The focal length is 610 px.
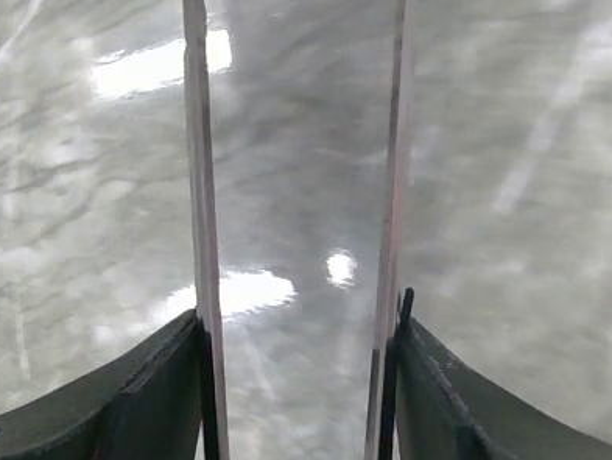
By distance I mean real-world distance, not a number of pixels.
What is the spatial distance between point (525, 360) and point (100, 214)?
200 millimetres

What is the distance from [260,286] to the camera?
0.26 m

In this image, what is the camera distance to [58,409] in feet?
0.28

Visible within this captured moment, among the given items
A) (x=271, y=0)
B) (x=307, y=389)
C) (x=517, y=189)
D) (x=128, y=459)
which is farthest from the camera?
(x=307, y=389)

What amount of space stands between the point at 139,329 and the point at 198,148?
8.3cm

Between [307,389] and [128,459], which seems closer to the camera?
[128,459]

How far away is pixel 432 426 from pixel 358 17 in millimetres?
180

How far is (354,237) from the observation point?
25.8 cm

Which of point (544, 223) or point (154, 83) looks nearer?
point (154, 83)

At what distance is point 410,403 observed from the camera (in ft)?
0.38

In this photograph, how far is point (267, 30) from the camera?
0.767 feet

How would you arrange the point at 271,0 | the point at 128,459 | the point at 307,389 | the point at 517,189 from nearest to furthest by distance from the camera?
1. the point at 128,459
2. the point at 271,0
3. the point at 517,189
4. the point at 307,389

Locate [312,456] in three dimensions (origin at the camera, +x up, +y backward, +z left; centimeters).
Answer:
(-10.8, -28.7, -0.3)

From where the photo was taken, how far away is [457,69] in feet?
0.79

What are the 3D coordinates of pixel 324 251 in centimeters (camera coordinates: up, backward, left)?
(-0.9, -25.9, -0.8)

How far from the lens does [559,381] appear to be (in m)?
0.28

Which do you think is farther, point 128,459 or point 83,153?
point 83,153

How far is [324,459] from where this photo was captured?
0.29 m

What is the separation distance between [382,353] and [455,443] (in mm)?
201

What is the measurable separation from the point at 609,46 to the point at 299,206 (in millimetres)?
140

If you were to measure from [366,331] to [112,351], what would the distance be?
11.2 centimetres

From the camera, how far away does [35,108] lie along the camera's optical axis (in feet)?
0.78

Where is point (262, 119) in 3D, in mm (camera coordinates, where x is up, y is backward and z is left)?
(43, -243, 17)
